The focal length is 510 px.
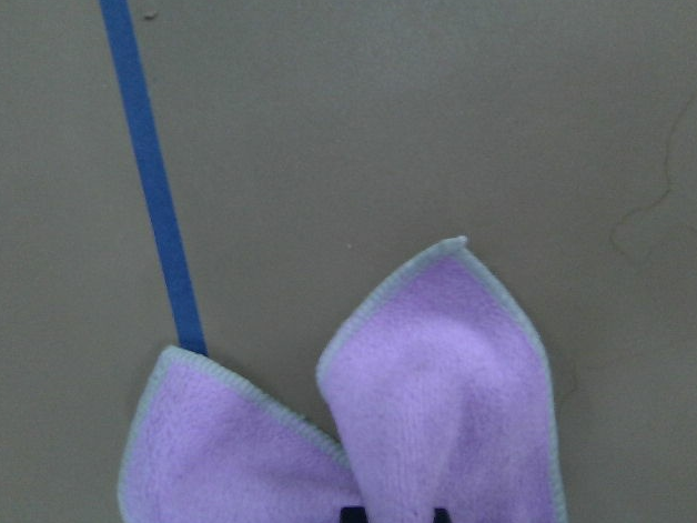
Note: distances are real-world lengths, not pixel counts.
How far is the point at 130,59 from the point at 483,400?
170mm

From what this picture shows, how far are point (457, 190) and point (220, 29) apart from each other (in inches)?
3.91

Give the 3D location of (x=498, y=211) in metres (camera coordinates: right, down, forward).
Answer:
(0.052, -0.017, 0.177)

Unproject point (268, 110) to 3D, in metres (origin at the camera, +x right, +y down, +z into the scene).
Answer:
(-0.028, -0.053, 0.180)

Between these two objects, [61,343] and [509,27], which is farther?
[61,343]

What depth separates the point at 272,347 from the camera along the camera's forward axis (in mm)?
194

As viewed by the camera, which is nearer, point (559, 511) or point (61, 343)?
point (559, 511)

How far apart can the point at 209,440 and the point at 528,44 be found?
0.177 metres

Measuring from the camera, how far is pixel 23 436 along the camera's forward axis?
0.693 feet

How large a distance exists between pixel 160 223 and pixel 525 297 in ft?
0.444

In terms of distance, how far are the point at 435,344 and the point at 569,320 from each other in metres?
0.050

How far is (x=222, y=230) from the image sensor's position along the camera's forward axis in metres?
0.189

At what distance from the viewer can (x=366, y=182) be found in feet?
0.592

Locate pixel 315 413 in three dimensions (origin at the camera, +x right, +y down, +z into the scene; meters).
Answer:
(-0.012, 0.058, 0.196)

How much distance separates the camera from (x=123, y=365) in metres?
0.202

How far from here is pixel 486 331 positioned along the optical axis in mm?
175

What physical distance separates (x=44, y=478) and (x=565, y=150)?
9.43 inches

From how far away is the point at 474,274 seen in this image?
0.584 feet

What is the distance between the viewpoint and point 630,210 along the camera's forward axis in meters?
0.172

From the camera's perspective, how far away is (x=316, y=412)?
196 millimetres
